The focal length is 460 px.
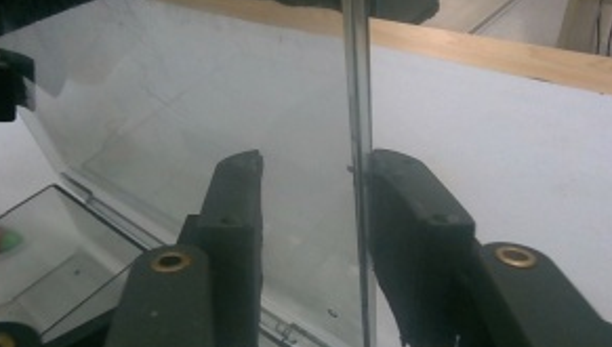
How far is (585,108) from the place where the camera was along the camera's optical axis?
309 millimetres

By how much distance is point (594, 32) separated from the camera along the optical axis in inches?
51.33

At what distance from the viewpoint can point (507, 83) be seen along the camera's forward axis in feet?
1.126

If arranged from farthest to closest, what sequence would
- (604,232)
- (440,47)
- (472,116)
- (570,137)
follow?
1. (440,47)
2. (472,116)
3. (570,137)
4. (604,232)

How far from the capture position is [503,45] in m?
0.432

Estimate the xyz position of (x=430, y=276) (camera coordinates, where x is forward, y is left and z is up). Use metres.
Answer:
(0.074, -0.020, -0.017)

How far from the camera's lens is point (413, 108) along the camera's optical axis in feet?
1.082

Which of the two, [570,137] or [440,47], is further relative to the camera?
[440,47]

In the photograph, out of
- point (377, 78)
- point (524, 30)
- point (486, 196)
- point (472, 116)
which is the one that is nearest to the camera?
point (486, 196)

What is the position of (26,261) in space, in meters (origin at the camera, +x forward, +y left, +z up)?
(0.221, 0.141, -0.045)

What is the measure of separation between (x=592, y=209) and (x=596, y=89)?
0.164 m

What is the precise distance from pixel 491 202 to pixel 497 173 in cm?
2.7

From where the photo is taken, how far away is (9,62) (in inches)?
7.41

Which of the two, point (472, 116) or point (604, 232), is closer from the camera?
point (604, 232)

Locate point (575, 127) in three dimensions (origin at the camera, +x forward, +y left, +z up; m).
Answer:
(0.294, -0.168, 0.029)

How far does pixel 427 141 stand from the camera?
0.297 m

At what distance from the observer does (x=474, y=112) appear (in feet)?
1.042

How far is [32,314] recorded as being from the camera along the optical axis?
0.212 meters

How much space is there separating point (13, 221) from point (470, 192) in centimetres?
23.4

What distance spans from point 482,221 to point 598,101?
0.147 m

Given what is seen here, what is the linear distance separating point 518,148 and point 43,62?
25.6cm

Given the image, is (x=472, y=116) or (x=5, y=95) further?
(x=472, y=116)

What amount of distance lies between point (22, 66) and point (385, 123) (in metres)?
0.218
